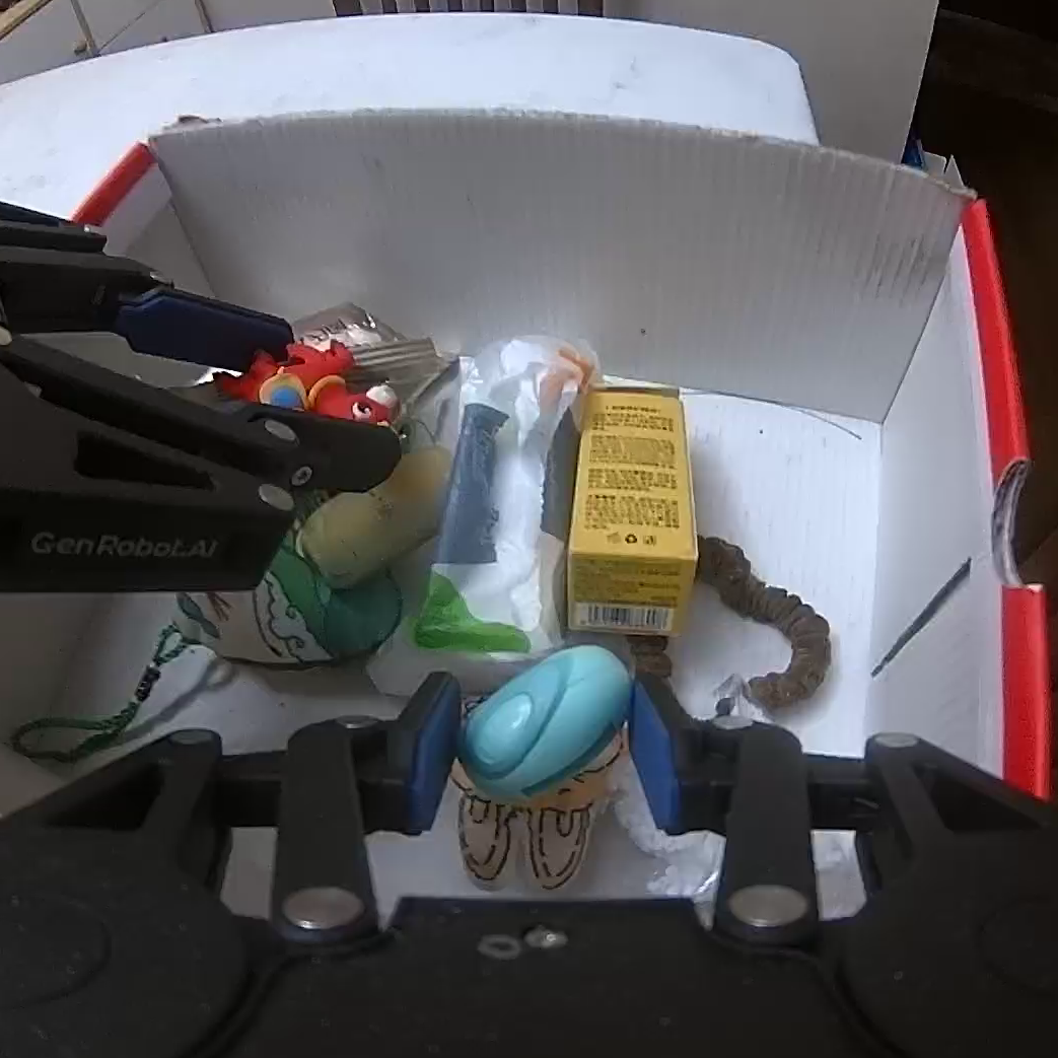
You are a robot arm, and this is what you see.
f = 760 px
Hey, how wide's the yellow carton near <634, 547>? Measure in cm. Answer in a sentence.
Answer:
A grasp on the yellow carton near <634, 547> requires a jaw opening of about 3 cm.
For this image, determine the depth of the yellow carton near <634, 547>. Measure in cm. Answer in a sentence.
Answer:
The yellow carton near <634, 547> has a depth from the camera of 18 cm.
